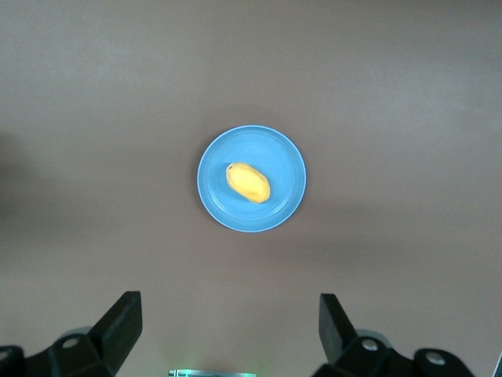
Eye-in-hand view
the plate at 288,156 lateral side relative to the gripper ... right
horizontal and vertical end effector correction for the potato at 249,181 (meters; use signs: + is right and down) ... (+0.009, -0.032)
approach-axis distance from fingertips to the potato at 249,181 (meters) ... 0.358
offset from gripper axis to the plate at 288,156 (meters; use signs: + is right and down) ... (+0.079, -0.074)
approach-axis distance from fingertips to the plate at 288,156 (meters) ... 0.406
